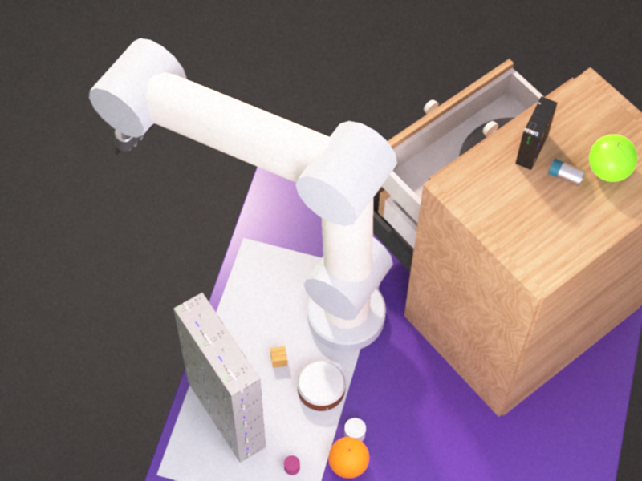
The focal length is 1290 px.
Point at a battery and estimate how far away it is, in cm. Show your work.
Pixel: (566, 172)
Opposite edges: (550, 165), (581, 178)
Size in pixels = sqrt((581 - 550)^2 + (178 - 165)^2) = 34 px
Actual size ≈ 5.1 cm
Depth = focal length * actual size / size in pixels = 1290 * 5.1 / 34 = 193.5 cm
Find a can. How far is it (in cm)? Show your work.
Pixel: (321, 386)
Opposite edges: (321, 361), (321, 410)
Size in pixels = 410 - 361 = 49 px
Actual size ≈ 8.9 cm
Depth = focal length * actual size / size in pixels = 1290 * 8.9 / 49 = 234.3 cm
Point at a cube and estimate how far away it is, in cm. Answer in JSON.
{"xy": [278, 357], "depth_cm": 229.7}
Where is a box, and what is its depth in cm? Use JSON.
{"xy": [221, 377], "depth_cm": 198.4}
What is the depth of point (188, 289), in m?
3.153
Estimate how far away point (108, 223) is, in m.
3.243
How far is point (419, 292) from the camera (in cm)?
224.5
